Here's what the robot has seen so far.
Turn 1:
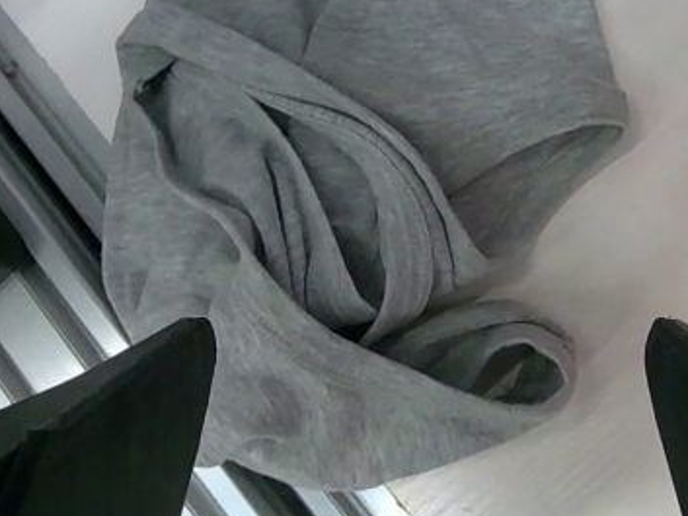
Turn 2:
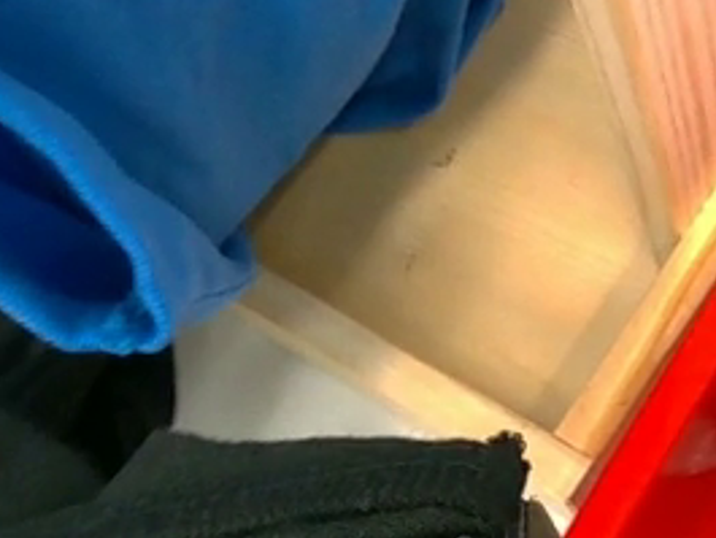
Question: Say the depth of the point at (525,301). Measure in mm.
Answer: 402

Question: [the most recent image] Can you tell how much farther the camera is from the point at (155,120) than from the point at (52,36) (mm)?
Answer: 34

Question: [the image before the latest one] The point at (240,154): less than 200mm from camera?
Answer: No

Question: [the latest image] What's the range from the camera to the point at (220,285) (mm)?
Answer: 266

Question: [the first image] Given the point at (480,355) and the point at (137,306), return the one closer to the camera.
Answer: point at (480,355)

